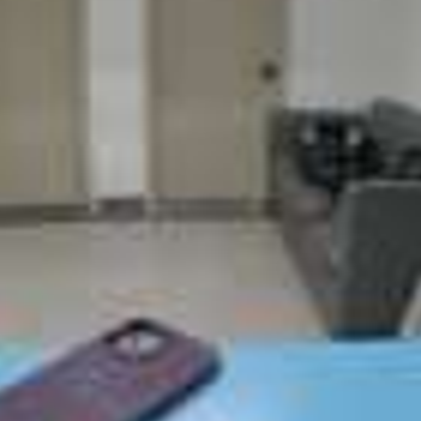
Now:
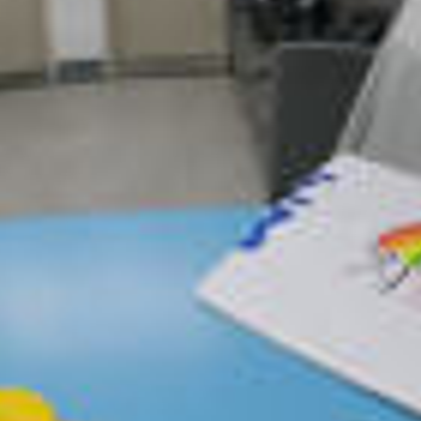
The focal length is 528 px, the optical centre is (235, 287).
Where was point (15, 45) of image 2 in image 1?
[55, 177]
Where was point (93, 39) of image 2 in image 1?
[135, 175]
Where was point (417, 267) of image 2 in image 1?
out of view
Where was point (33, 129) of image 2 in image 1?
[78, 263]
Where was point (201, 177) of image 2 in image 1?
[258, 318]
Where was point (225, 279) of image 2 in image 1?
out of view
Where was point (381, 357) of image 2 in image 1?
out of view
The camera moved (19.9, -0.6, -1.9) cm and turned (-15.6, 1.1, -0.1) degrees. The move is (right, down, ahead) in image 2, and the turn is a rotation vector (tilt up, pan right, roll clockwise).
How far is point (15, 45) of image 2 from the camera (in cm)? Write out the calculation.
In image 1: (55, 177)
Lens distortion: too large to triangulate
Depth ≈ 310.8 cm
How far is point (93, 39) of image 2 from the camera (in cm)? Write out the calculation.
In image 1: (135, 175)
Lens distortion: too large to triangulate
Depth ≈ 305.7 cm
